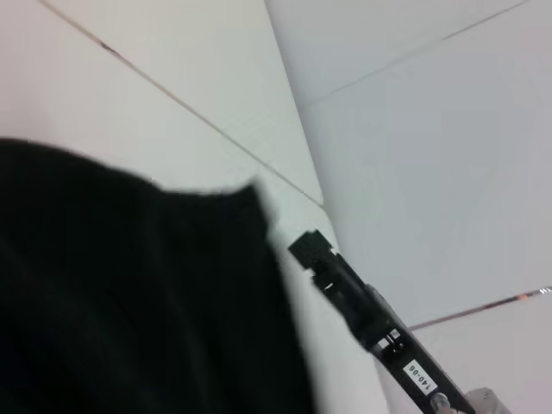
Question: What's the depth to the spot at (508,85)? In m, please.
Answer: 0.644 meters

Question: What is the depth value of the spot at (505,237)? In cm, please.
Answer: 61.7 centimeters

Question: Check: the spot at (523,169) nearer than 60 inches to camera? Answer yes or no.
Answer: Yes

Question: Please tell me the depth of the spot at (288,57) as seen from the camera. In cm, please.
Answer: 78.5 centimeters

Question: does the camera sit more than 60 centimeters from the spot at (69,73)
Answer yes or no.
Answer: No

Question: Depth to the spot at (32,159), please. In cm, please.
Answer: 23.1 centimeters

